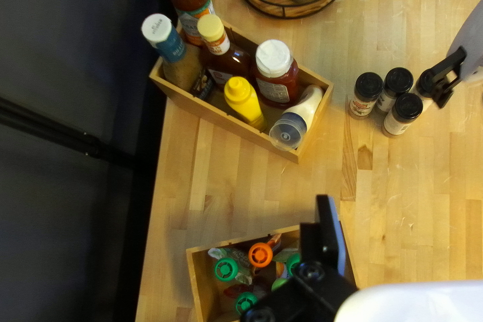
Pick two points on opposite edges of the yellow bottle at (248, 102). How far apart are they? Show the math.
Real span ~ 3.9 cm
Opposite edges: (237, 112), (256, 96)
Span in the image = sqrt((256 - 237)**2 + (112 - 96)**2) = 25 px
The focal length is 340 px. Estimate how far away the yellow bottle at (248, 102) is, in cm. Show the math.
Depth = focal length * real span / span in the image = 340 * 3.9 / 25 = 53.0 cm
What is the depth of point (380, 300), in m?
0.08
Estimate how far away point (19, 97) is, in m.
0.55
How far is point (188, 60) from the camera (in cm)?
54.2
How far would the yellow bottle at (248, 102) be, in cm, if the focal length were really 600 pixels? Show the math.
Depth = focal length * real span / span in the image = 600 * 3.9 / 25 = 93.6 cm
